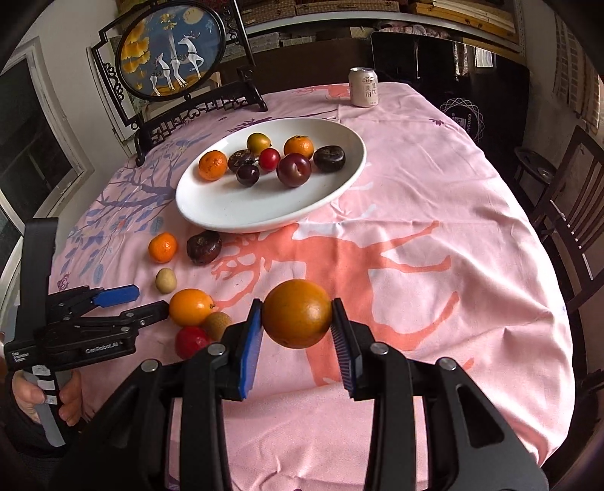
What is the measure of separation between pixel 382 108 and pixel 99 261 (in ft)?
2.019

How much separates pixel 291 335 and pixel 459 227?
19.9 centimetres

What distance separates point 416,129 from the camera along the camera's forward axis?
1.074 ft

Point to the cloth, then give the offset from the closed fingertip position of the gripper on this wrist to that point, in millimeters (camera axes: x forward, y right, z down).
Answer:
[433, 211], offset (85, 142, -74)

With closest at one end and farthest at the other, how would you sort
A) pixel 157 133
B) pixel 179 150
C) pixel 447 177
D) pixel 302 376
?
1. pixel 302 376
2. pixel 447 177
3. pixel 179 150
4. pixel 157 133

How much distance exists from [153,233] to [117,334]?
20.0 centimetres

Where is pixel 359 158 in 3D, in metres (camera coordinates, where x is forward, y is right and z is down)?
(0.250, 0.071, -0.102)

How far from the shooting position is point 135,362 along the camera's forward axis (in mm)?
169

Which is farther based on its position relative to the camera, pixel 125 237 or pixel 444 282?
pixel 125 237

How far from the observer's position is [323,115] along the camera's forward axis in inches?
16.41

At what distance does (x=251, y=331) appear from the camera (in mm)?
90

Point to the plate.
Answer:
[234, 215]

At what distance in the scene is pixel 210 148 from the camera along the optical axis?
0.341 m

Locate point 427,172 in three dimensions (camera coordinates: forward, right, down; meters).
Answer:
(0.253, 0.164, -0.094)

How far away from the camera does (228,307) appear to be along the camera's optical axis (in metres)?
0.197

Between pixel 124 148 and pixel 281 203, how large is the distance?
1.584 meters

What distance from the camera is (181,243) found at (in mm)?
260

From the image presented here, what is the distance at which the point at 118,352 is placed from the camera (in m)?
0.121

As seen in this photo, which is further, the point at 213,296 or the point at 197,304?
the point at 213,296
